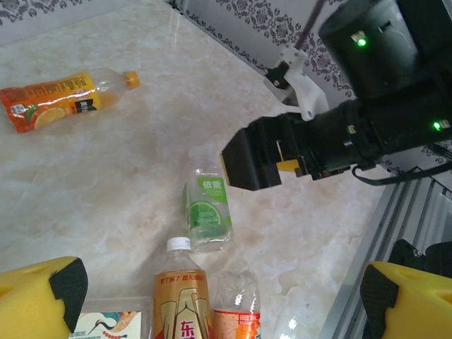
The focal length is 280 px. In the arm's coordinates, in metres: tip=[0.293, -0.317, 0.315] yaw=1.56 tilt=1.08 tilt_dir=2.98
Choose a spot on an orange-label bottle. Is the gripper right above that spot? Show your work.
Orange-label bottle: pixel (182, 317)
Going straight down, the gripper lands at: (156, 330)
Offset right in the picture ≈ 0.025 m
Offset up in the picture ≈ 0.012 m
Picture right, in the arm's axes = (cos(yaw), sin(yaw)) = (cos(1.56), sin(1.56)) = (0.011, 1.000)
Picture up, in the arm's axes = (-sin(yaw), cos(yaw)) = (-1.000, 0.011)
Move = offset right * picture right + offset up * picture up = 0.025 * (0.011, 1.000) + 0.012 * (-1.000, 0.011) = (-0.012, 0.025) m
New position = tip + move = (0.293, -0.317) + (-0.012, 0.025) = (0.281, -0.292) m
Distance to move = sqrt((-0.012)^2 + 0.025^2) = 0.028 m
Lined up (within 0.02 m)? 0.028 >= 0.02, so no
